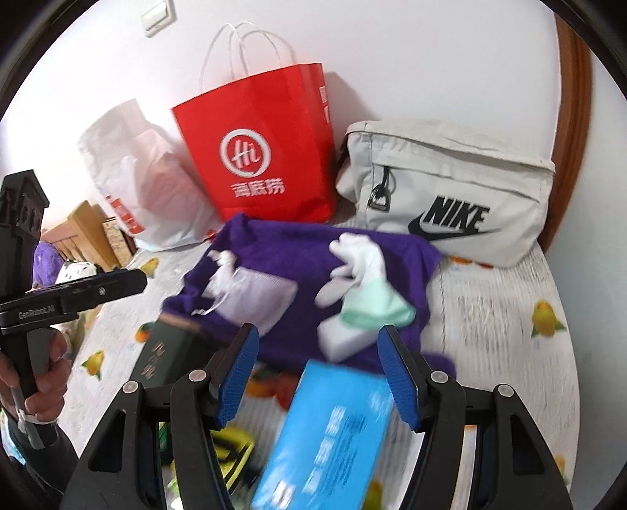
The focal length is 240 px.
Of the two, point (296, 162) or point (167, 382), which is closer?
point (167, 382)

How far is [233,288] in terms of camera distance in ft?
1.13

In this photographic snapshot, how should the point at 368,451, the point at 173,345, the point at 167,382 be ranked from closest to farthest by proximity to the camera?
the point at 368,451 < the point at 167,382 < the point at 173,345

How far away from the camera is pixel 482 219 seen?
26.7 cm

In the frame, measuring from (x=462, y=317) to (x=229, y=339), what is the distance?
0.951 feet

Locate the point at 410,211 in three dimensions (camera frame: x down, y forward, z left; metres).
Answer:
(-0.075, 0.303, -0.123)

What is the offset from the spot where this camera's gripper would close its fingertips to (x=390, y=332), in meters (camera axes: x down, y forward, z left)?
(-0.006, -0.023, -0.032)

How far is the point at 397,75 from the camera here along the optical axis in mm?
292

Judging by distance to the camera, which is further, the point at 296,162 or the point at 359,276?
the point at 296,162

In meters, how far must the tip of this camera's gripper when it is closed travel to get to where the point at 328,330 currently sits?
0.10

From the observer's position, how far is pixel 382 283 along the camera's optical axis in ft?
0.81

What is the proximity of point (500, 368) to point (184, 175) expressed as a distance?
607mm

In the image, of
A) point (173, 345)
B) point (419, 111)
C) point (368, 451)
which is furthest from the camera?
point (419, 111)

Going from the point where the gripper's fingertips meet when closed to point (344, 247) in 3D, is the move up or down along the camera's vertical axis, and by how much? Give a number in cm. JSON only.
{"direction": "up", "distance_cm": 6.2}

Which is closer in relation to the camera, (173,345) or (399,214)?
(173,345)

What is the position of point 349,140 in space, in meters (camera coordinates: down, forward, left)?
(-0.180, 0.310, -0.044)

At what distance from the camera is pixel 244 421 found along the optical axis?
227 mm

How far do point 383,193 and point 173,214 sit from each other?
0.37 metres

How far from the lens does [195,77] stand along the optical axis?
1.060 feet

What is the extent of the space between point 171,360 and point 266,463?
0.505 feet

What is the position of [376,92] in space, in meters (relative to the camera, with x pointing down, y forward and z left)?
(-0.296, 0.324, -0.099)

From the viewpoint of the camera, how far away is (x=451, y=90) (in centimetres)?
28.4

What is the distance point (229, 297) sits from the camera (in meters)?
0.34

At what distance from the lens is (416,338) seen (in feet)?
0.75

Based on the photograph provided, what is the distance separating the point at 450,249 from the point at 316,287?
0.20m

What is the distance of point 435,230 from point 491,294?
0.13 metres

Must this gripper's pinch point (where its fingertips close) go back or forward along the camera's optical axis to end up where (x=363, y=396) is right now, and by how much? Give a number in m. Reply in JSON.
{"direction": "forward", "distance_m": 0.050}
